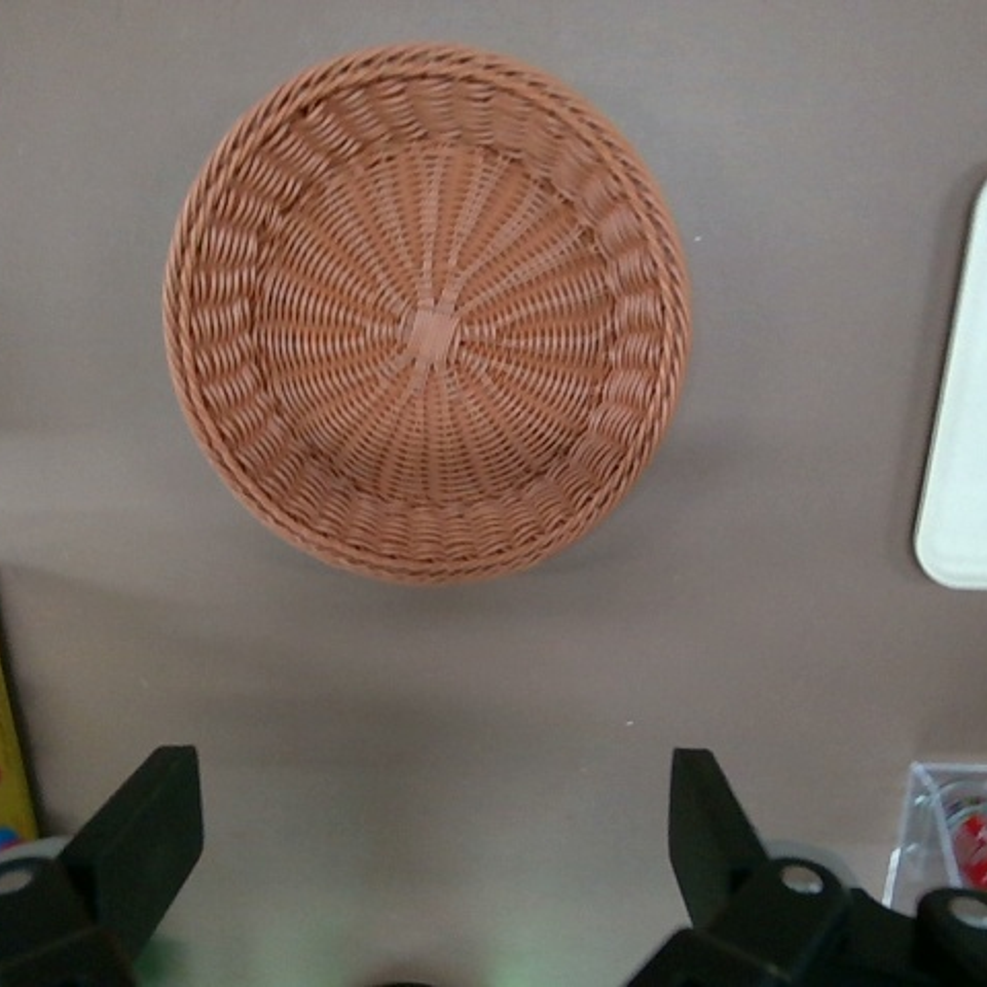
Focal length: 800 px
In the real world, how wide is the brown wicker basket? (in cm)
28.8

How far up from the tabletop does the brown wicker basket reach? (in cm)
5.5

